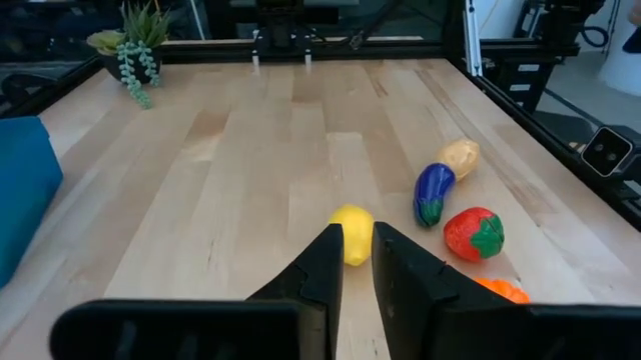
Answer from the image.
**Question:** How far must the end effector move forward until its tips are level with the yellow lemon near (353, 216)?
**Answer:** About 137 millimetres

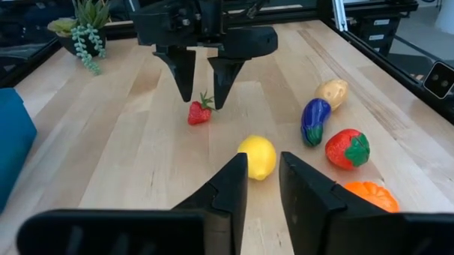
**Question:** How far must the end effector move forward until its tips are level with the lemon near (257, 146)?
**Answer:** About 134 millimetres

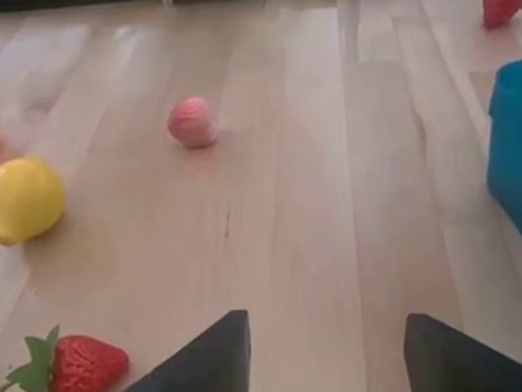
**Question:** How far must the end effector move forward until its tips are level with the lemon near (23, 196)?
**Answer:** About 175 millimetres

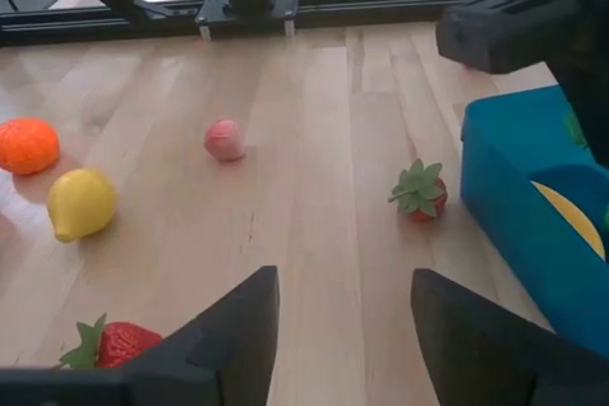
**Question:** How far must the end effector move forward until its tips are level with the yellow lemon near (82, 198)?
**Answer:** About 174 millimetres

